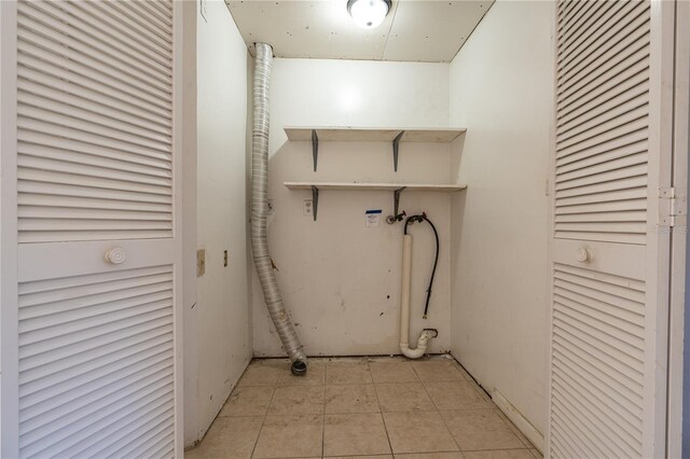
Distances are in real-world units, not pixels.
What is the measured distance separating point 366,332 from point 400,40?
232 cm

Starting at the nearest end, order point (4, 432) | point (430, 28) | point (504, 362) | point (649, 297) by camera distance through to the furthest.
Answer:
point (4, 432) < point (649, 297) < point (504, 362) < point (430, 28)

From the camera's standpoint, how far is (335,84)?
2.32 m

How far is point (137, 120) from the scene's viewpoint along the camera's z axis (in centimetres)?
87

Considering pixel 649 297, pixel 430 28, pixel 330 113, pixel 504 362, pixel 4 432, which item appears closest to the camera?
pixel 4 432

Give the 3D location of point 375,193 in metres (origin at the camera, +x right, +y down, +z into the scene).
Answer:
(0.26, -0.30, 2.33)

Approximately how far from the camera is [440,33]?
6.60 ft

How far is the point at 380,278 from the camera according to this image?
2.36m

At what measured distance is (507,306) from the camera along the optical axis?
1.60 metres

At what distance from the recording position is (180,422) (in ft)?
3.33

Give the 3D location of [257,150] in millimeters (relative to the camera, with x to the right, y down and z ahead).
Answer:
(-660, -595, 2078)

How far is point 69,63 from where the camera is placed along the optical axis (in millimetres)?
709

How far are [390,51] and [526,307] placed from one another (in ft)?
6.80

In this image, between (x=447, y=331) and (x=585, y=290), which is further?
(x=447, y=331)

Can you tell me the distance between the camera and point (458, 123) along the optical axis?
88.5 inches

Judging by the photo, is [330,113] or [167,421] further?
[330,113]

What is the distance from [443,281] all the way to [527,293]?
96 cm

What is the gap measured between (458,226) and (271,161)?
1.62 m

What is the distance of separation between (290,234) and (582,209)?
1866 millimetres

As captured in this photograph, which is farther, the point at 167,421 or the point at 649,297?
the point at 167,421

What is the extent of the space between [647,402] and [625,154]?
2.13 ft

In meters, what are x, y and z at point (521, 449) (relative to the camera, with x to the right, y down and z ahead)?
(0.87, 1.08, 1.36)

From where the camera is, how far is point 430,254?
2.37 meters
